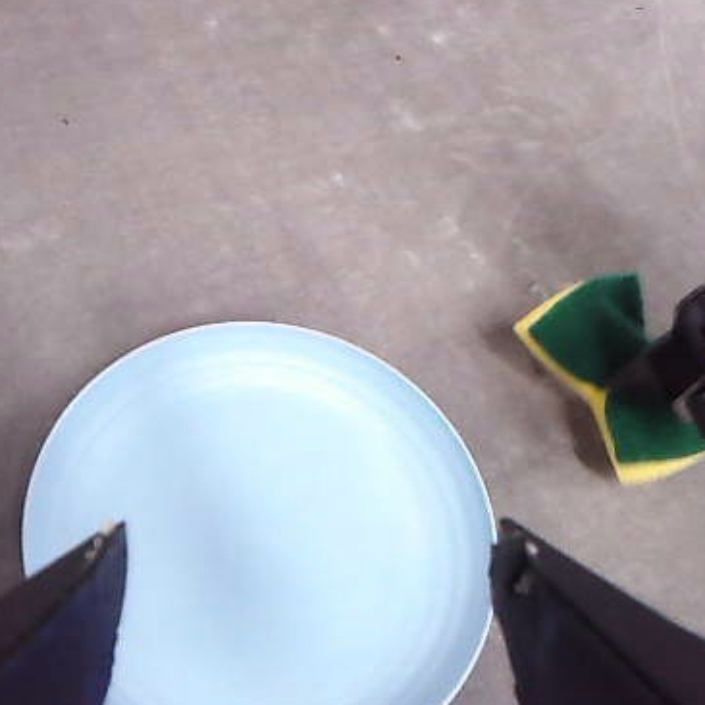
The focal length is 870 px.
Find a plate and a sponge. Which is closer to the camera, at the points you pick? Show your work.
Plate: at (299, 499), depth ≈ 39.9 cm
Sponge: at (586, 334), depth ≈ 45.0 cm
Compare the depths: 39.9 < 45.0
Closer: plate
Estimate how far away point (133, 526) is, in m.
0.376
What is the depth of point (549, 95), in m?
0.604
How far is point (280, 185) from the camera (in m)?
0.507
